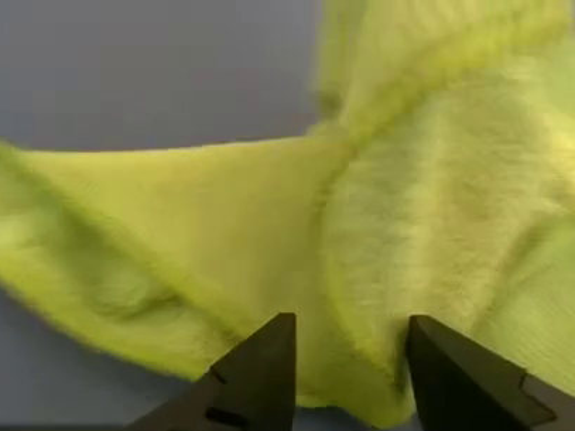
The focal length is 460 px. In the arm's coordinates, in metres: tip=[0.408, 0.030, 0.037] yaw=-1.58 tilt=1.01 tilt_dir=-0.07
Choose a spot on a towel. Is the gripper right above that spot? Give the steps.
Towel: at (353, 370)
Where the gripper would land: (345, 341)
Gap right in the picture ≈ 0.003 m
Gap up in the picture ≈ -0.004 m
Picture right, in the arm's axes = (cos(yaw), sin(yaw)) = (cos(-1.58), sin(-1.58)) = (-0.009, -1.000)
Picture up, in the arm's axes = (-sin(yaw), cos(yaw)) = (1.000, -0.009)
Move = gap right × picture right + gap up × picture up = 0.003 × (-0.009, -1.000) + (-0.004) × (1.000, -0.009) = (-0.004, -0.003) m
Goal = tip + move = (0.408, 0.030) + (-0.004, -0.003) = (0.404, 0.027) m
Distance to move = √((-0.004)² + (-0.003)²) = 0.005 m
Lined up (within 0.02 m)? 0.005 < 0.02, so yes
